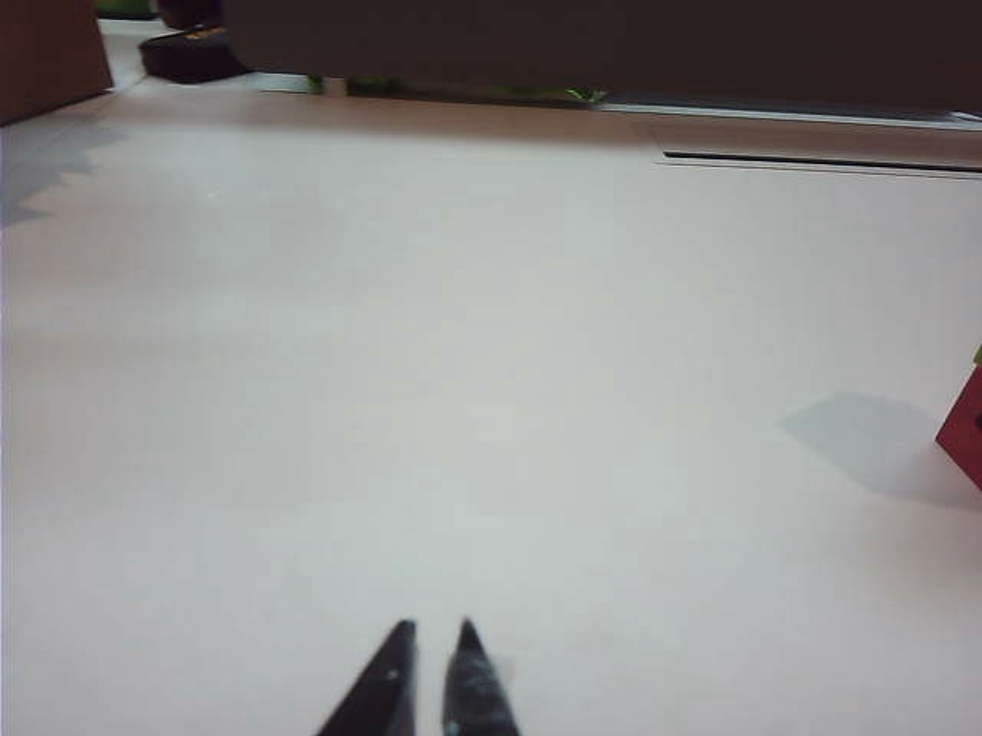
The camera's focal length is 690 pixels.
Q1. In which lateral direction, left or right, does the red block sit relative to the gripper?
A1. Right

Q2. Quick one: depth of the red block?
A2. Around 319 millimeters

